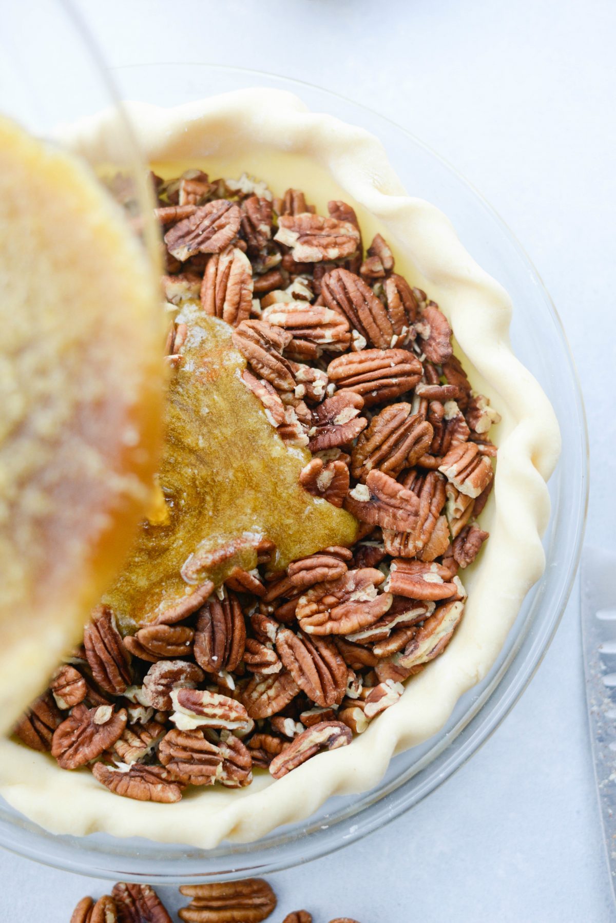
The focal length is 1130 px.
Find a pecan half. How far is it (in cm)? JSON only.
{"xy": [376, 373], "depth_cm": 36.3}
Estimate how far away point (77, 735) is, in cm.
35.9
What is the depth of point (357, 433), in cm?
35.6
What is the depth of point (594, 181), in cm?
43.2
